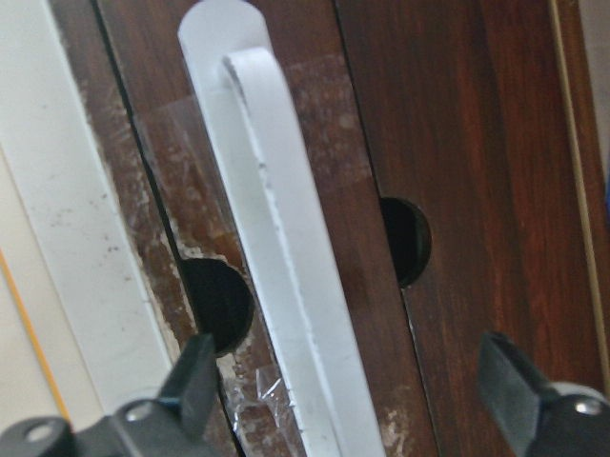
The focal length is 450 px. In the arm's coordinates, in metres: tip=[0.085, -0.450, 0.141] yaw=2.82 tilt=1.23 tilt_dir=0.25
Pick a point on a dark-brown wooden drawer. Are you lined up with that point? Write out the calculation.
Dark-brown wooden drawer: at (458, 143)
Where the gripper would land if lowered straight down: (344, 334)
Gap right in the image ≈ -0.045 m (as if seen from straight overhead; perspective puts the point's pixel right of the landing spot)
Gap up in the image ≈ 0.036 m
Image right, in the arm's axes = (cos(yaw), sin(yaw)) = (cos(2.82), sin(2.82)) = (-0.949, 0.316)
Image up, in the arm's axes = (-sin(yaw), cos(yaw)) = (-0.316, -0.949)
Move = gap right × image right + gap up × image up = -0.045 × (-0.949, 0.316) + 0.036 × (-0.316, -0.949) = (0.031, -0.048) m
Goal = tip + move = (0.085, -0.450) + (0.031, -0.048) = (0.116, -0.498) m
Length of the move = √(0.031² + (-0.048)²) = 0.057 m
Lined up (within 0.02 m)? 0.057 ≥ 0.02, so no
